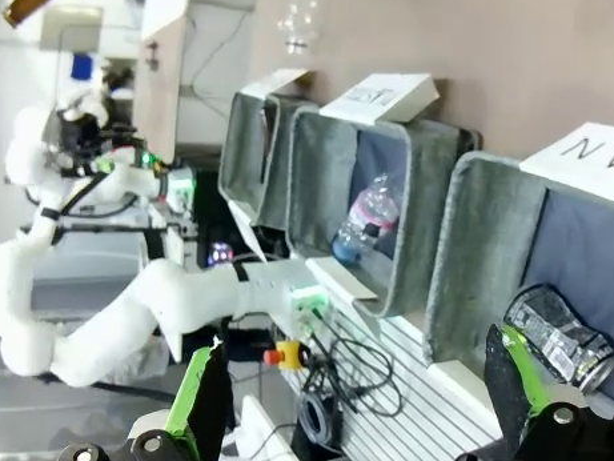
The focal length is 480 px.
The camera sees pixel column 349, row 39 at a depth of 74 centimeters.
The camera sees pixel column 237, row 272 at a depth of 103 centimeters.
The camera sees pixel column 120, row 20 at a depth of 523 centimeters.
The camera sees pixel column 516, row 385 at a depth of 11 centimeters.
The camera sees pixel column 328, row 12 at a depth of 80 centimeters.
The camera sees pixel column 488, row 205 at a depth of 44 centimeters.
